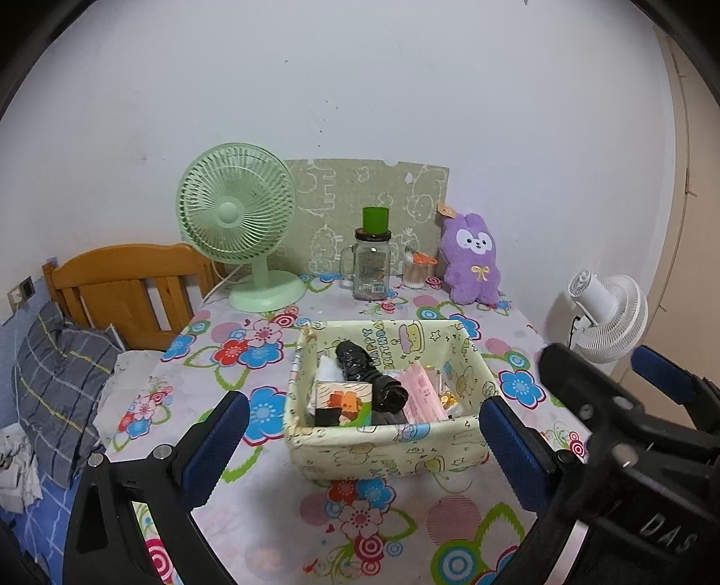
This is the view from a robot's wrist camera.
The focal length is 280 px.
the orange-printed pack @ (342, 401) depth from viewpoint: 9.7 inches
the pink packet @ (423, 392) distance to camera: 10.9 inches
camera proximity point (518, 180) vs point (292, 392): point (292, 392)
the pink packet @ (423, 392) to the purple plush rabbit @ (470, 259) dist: 15.3 inches
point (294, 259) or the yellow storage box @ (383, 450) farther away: point (294, 259)
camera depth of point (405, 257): 24.4 inches
